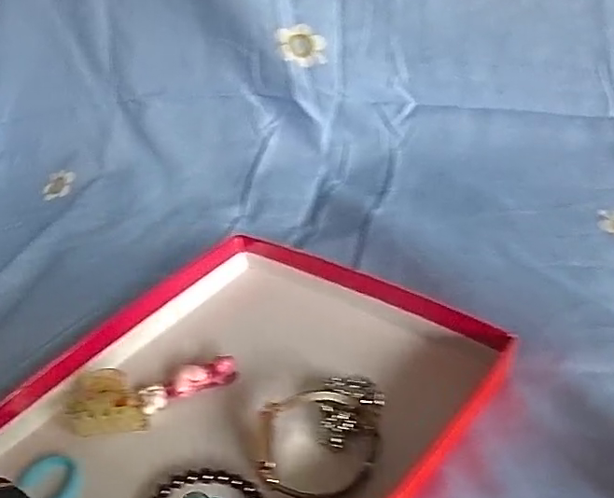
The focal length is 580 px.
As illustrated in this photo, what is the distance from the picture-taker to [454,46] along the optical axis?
1.633 ft

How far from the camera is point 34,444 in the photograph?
0.294 m

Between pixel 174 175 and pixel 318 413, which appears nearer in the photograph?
pixel 318 413

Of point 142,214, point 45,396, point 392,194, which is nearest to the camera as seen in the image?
point 45,396

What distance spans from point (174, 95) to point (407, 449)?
0.455 m

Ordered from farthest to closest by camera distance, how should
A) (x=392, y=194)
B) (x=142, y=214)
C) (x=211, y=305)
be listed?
(x=142, y=214) → (x=392, y=194) → (x=211, y=305)

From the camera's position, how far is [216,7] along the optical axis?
0.547 meters

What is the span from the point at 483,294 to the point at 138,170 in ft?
1.317

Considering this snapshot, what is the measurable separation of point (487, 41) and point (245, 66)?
0.760 ft

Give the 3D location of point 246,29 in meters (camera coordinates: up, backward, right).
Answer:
(0.220, -0.540, -0.049)

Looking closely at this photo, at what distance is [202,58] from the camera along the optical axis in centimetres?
57.0

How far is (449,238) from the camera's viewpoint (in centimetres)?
39.7

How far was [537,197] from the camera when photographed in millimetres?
426

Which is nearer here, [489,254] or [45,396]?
[45,396]

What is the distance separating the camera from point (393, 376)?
31.2 cm

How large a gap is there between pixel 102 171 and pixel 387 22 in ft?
1.146

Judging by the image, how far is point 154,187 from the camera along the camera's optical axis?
22.84 inches

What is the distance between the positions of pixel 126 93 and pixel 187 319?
1.143 feet

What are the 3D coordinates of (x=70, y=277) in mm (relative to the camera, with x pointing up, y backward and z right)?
(-20, -474, -206)

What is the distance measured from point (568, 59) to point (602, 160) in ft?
0.322

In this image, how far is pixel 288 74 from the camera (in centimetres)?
53.0

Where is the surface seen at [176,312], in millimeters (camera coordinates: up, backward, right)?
(-43, -379, -88)

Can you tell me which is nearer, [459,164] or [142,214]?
[459,164]
